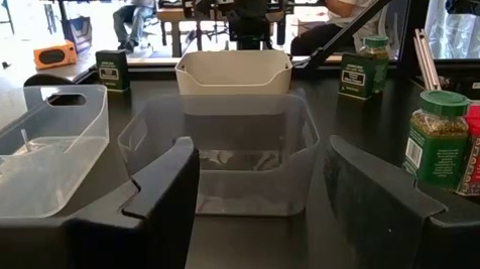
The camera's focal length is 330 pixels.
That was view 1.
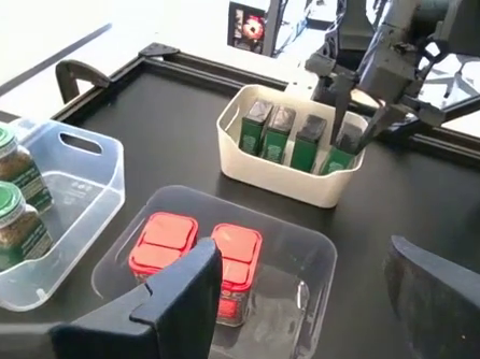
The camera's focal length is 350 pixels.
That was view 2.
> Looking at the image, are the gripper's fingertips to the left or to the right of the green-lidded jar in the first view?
left
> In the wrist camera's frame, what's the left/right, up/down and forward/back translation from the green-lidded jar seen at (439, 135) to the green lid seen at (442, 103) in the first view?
0.2 centimetres to the right; 3.5 centimetres up; 0.3 centimetres back
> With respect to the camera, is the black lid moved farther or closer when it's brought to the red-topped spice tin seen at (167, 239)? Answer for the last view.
closer
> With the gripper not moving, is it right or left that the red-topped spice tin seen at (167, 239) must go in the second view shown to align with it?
right
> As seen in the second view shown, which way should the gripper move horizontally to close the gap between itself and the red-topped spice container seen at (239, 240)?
left
